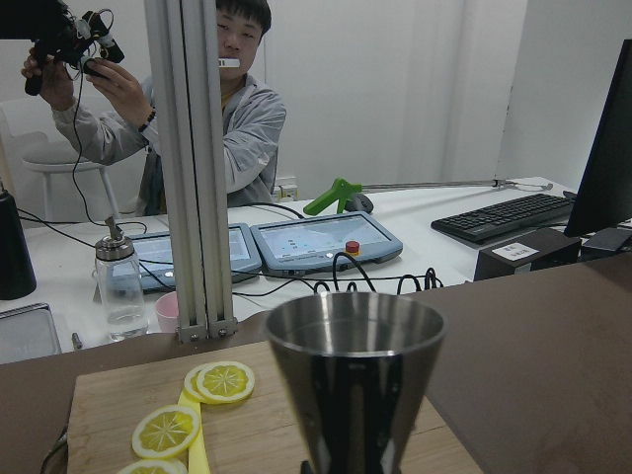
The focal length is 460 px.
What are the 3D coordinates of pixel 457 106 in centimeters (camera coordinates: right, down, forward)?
(73.3, -69.3, 238.5)

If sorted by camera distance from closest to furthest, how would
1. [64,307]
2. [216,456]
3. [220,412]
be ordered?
[216,456] < [220,412] < [64,307]

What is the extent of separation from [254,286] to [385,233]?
34.2 cm

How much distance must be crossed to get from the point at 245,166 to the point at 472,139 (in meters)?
1.518

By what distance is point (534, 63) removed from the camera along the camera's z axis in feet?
6.799

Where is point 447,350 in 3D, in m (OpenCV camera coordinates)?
(0.157, 0.132, 0.550)

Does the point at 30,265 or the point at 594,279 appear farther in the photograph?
the point at 30,265

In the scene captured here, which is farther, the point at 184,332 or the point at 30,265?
the point at 30,265

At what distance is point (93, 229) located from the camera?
3.658 feet

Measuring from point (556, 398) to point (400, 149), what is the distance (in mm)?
2468

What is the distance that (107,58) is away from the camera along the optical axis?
994 mm

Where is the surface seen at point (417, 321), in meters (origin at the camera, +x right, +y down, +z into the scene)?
(0.028, 0.022, 0.126)

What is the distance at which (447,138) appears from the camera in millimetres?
2491

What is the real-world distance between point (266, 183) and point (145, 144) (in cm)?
37.6

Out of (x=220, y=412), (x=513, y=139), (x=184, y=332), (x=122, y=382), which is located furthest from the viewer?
(x=513, y=139)

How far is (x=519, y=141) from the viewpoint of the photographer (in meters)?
2.227

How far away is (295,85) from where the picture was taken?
2.476 meters

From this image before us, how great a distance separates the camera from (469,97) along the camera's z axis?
2.305 metres

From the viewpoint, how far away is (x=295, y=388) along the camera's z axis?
0.103m

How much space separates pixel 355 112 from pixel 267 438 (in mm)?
2427

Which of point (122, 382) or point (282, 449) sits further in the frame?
point (122, 382)

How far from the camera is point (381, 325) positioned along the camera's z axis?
13.4 cm
